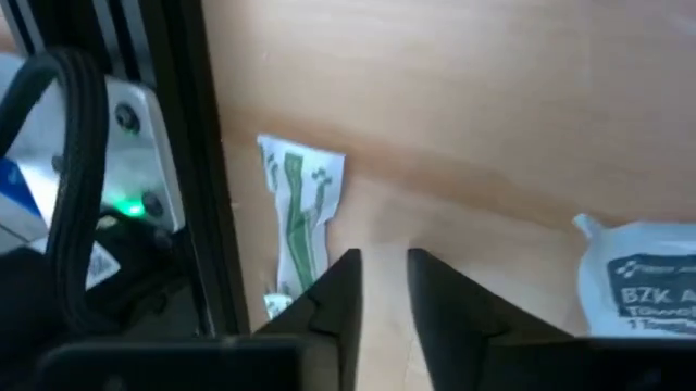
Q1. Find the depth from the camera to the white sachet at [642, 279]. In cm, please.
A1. As far as I can tell, the white sachet at [642, 279] is 8.0 centimeters from the camera.

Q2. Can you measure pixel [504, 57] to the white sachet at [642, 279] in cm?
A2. The Euclidean distance from pixel [504, 57] to the white sachet at [642, 279] measures 6.0 centimeters.

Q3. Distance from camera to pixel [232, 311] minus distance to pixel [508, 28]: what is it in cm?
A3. The depth gap between pixel [508, 28] and the farther pixel [232, 311] is 8.5 centimeters.

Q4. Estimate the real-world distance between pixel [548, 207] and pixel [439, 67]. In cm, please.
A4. The real-world distance between pixel [548, 207] and pixel [439, 67] is approximately 4.3 centimeters.

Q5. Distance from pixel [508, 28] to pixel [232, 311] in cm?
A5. The distance of pixel [232, 311] from pixel [508, 28] is about 14.9 centimeters.

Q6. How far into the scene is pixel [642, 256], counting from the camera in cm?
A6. From where the picture was taken, pixel [642, 256] is about 7.9 centimeters away.

